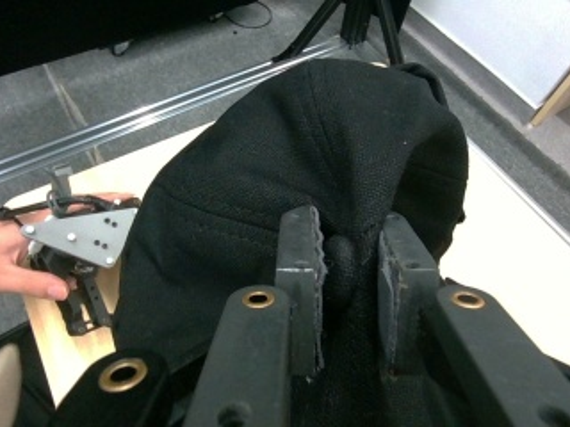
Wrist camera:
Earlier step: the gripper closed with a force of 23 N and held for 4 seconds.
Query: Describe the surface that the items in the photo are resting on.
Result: They are on a light wooden tabletop with a metal rail along its far edge.
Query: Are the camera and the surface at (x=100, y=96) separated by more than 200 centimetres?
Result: No.
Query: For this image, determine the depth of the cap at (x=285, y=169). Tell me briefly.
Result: The cap at (x=285, y=169) appears at a camera distance of 11 centimetres.
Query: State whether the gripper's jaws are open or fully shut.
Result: Slightly open
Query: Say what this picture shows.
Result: A gripper's two dark jaws are positioned at a black fabric cap on a light wooden table, with a hand next to a metal device on the left.
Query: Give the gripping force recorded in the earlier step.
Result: The gripping force recorded was 23 N.
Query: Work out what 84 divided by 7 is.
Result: 84 divided by 7 is 12.
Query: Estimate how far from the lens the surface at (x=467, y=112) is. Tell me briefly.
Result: The z-distance from the camera to the surface at (x=467, y=112) is 148 centimetres.
